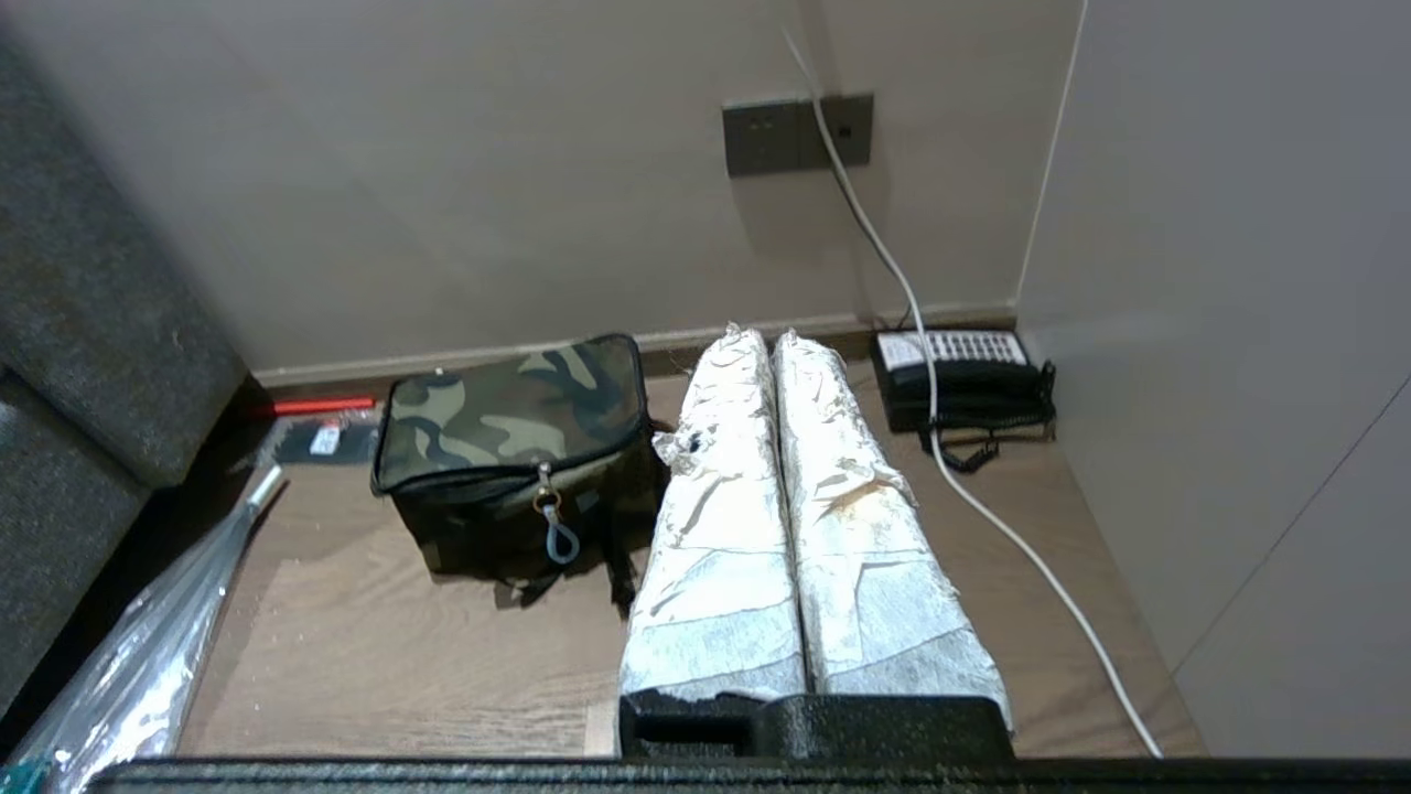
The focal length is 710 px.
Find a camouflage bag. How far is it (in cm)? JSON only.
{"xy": [516, 467], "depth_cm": 77.2}
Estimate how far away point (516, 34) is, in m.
0.76
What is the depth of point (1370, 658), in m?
0.48
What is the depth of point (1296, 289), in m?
0.51
